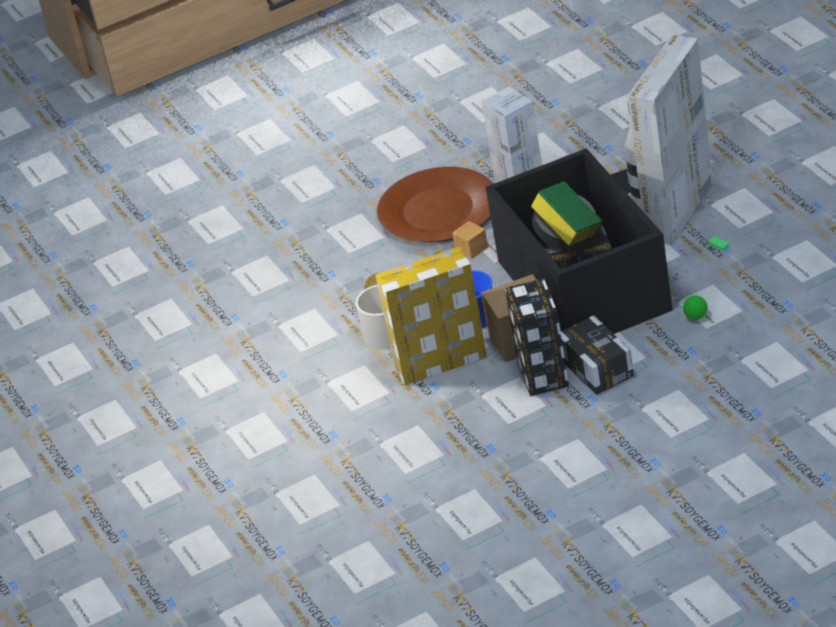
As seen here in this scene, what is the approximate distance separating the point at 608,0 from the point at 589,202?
2.489 feet

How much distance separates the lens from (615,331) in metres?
4.715

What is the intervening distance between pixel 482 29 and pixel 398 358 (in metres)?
1.091

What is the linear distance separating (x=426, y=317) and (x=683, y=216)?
22.57 inches

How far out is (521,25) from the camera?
217.02 inches

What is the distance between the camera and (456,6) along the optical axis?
18.384ft

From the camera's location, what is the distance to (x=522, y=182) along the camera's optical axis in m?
4.832

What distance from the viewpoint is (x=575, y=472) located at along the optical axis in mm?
4462

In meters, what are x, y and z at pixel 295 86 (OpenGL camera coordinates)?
(-0.246, 0.456, -5.468)

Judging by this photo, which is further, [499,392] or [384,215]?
[384,215]

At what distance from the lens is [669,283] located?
4.705 metres

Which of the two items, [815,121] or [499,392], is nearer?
[499,392]

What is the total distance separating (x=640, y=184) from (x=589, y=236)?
0.150 m

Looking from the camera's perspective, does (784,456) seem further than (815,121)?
No

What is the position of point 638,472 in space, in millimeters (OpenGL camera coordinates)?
(359, -258, -4439)

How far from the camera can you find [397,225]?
503.7 cm

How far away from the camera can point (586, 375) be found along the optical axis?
460.4 cm

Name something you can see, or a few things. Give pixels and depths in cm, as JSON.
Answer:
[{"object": "cube", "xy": [470, 239], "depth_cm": 491.9}]
